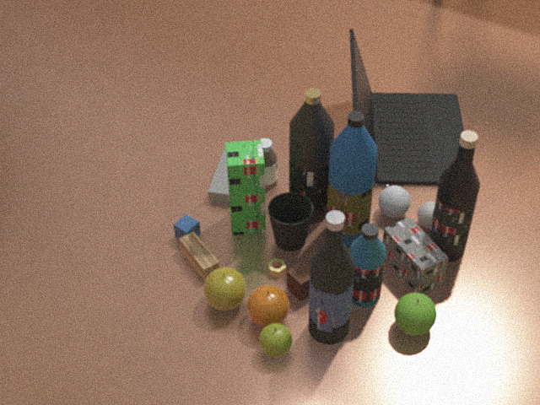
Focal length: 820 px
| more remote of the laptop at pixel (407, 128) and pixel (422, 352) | laptop at pixel (407, 128) |
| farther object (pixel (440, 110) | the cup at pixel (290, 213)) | pixel (440, 110) |
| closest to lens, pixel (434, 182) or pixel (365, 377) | pixel (365, 377) |
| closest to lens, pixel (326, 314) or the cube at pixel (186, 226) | pixel (326, 314) |
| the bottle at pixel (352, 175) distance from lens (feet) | 5.0 |
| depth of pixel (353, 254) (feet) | 4.9 |
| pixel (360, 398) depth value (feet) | 4.7 |
